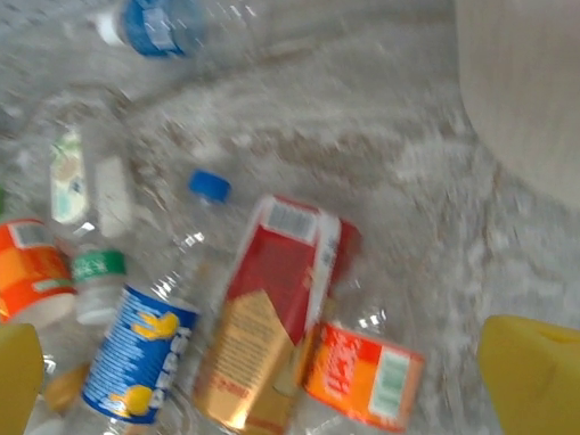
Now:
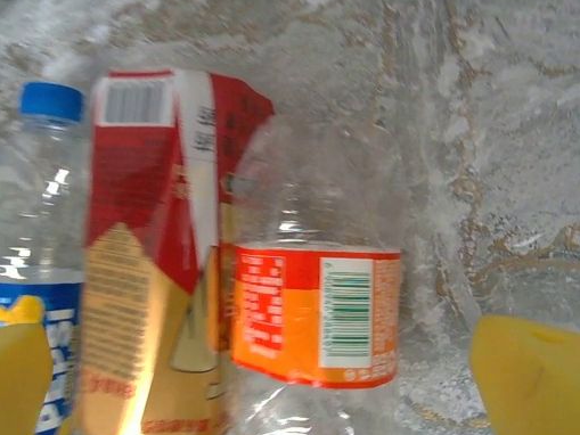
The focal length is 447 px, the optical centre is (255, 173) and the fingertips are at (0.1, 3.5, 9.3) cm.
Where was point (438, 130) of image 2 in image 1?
[461, 285]
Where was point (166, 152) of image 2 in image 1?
[305, 258]
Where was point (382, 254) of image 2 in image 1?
[416, 355]
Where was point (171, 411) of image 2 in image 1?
[264, 414]
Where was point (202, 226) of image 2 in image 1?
[313, 308]
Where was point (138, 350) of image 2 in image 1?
[256, 371]
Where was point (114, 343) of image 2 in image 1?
[241, 362]
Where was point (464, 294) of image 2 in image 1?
[455, 395]
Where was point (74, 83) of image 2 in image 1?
[219, 172]
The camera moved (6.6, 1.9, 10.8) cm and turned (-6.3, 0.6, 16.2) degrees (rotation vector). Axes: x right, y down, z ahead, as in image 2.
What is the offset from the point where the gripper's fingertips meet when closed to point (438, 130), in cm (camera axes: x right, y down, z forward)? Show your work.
In image 1: (461, 285)
Lens distortion: small
Without the rotation = (461, 285) rotated by (6.3, -0.6, -16.2) degrees = (468, 175)
Disparity in y = 175 − 130 = 45 px
Pixels from centre = 175 − 173 = 2 px
Depth = (focal length × move down − pixels from centre × move ahead) / disparity = (447 × 1.9 − 2 × 10.8) / 45 = (849.3 − 21.6) / 45 = 827.7 / 45 = 18.4 cm
Right of the camera = (x − centre x) × depth / focal length = (438 − 255) × 18.4 / 447 = 7.5 cm
Down from the camera = (y − centre y) × depth / focal length = (130 − 173) × 18.4 / 447 = -1.8 cm
Offset = (right, down, depth) − fingertips = (7.5, -1.8, 18.4) − (0.1, 3.5, 9.3) = (7.4, -5.3, 9.1) cm
Between the fingers? no
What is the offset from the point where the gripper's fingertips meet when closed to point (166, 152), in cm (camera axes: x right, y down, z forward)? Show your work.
In image 1: (305, 258)
Lens distortion: small
Without the rotation = (305, 258) rotated by (6.3, -0.6, -16.2) degrees = (314, 192)
Disparity in x = 314 − 166 = 148 px
Pixels from centre = 314 − 255 = 59 px
Depth = (focal length × move right − pixels from centre × move ahead) / disparity = (447 × 6.6 − 59 × 10.8) / 148 = (2950.2 − 637.2) / 148 = 2313 / 148 = 15.6 cm
Right of the camera = (x − centre x) × depth / focal length = (166 − 255) × 15.6 / 447 = -3.1 cm
Down from the camera = (y − centre y) × depth / focal length = (152 − 173) × 15.6 / 447 = -0.7 cm
Offset = (right, down, depth) − fingertips = (-3.1, -0.7, 15.6) − (0.1, 3.5, 9.3) = (-3.2, -4.2, 6.3) cm
Between the fingers? no
